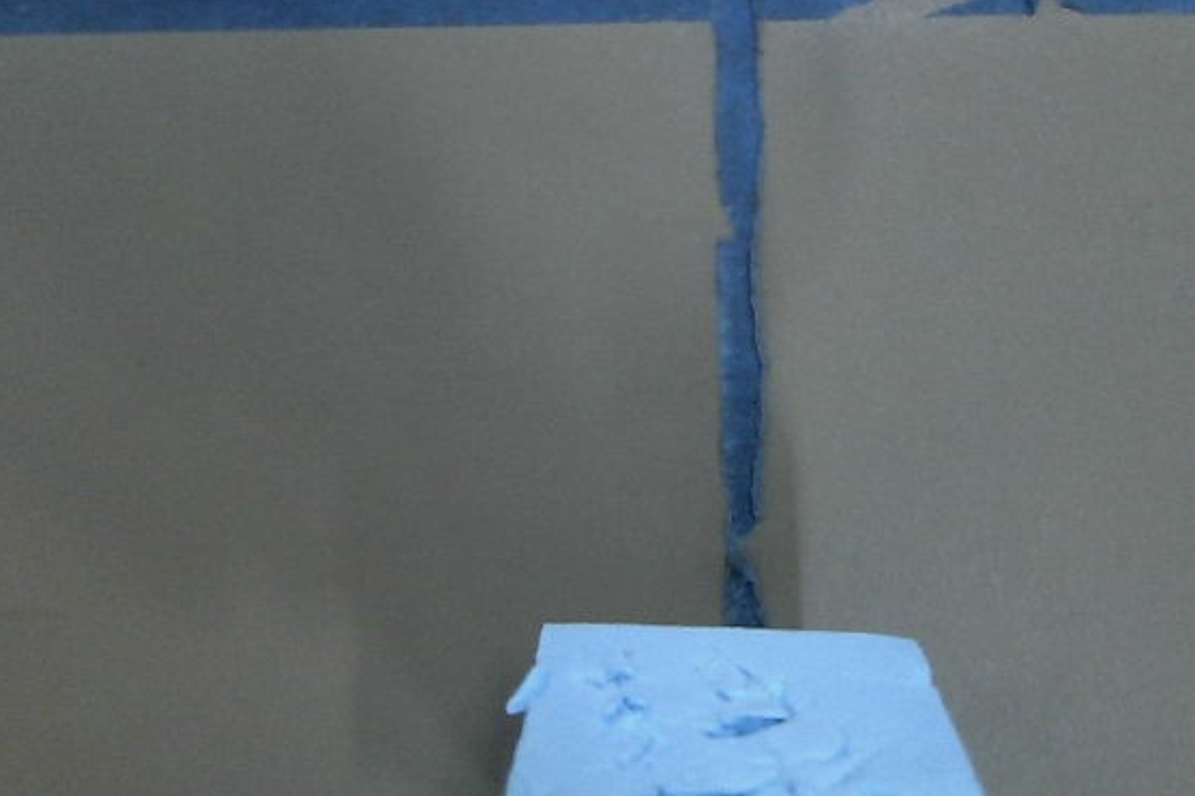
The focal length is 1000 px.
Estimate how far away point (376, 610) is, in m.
0.193
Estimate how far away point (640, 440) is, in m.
0.195
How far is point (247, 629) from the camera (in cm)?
19.2
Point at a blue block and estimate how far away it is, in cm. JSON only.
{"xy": [648, 717], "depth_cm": 14.2}
